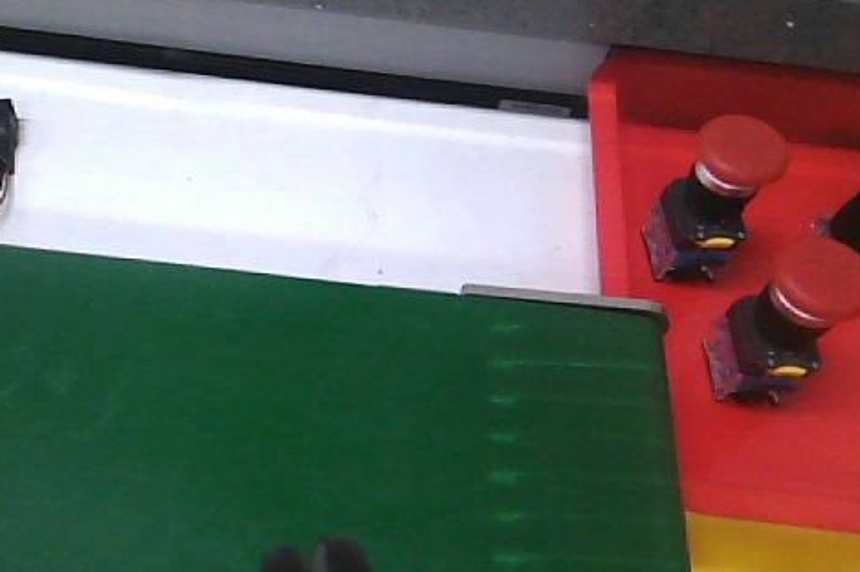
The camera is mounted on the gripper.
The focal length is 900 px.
Suppose the lens faces north horizontally: is the red button at pixel <739, 147> more to the east or west of the image centre?
Answer: East
Would the red button at pixel <739, 147> be left of centre in a horizontally flipped copy of this image?
Answer: Yes
